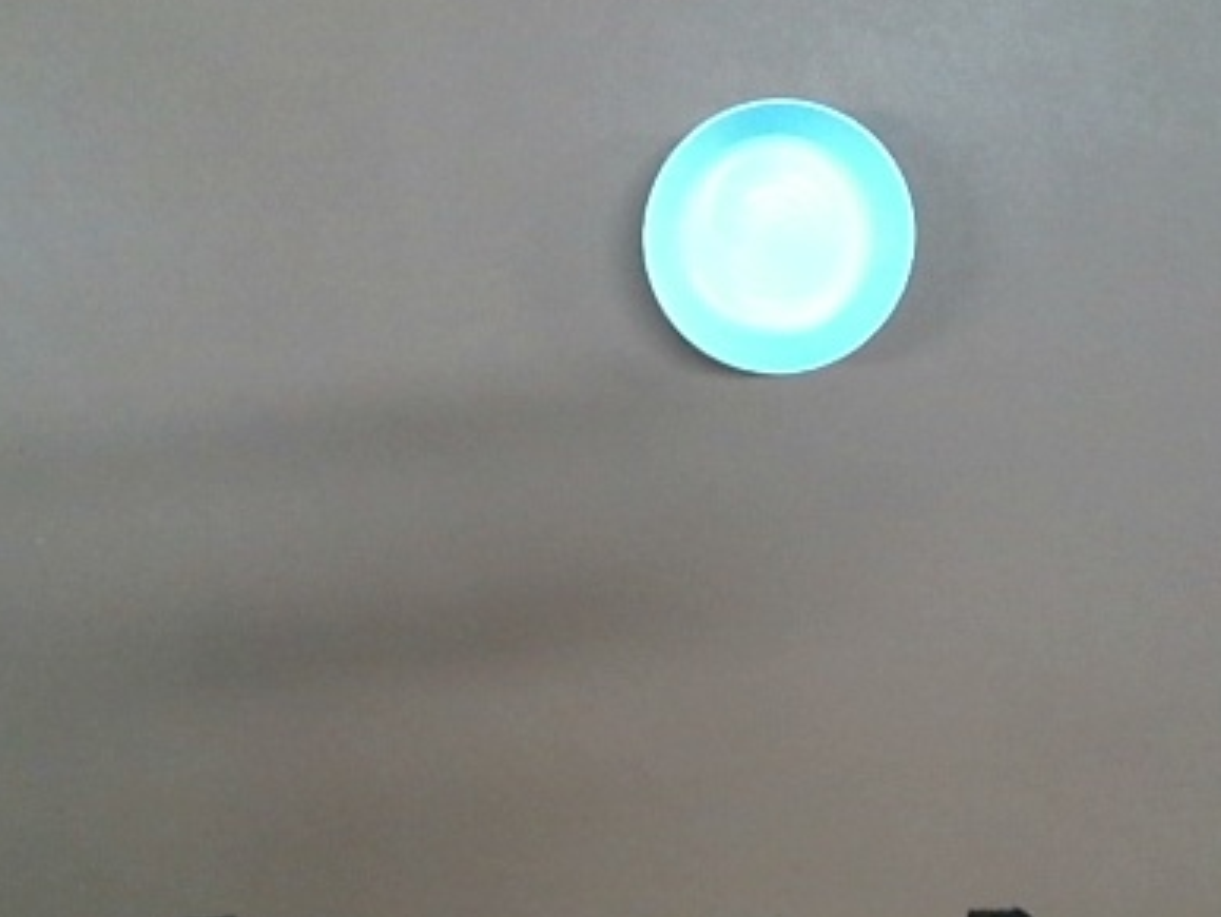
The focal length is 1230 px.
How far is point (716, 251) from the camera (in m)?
0.58
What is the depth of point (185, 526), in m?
0.62
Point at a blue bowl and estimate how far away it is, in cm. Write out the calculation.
Pixel: (782, 232)
Opposite edges: (778, 99), (778, 374)
Apparent size = 374 − 99 = 275 px
Actual size ≈ 12.2 cm
Depth = focal length × actual size / apparent size = 1230 × 12.2 / 275 = 54.6 cm
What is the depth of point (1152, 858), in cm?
64.2
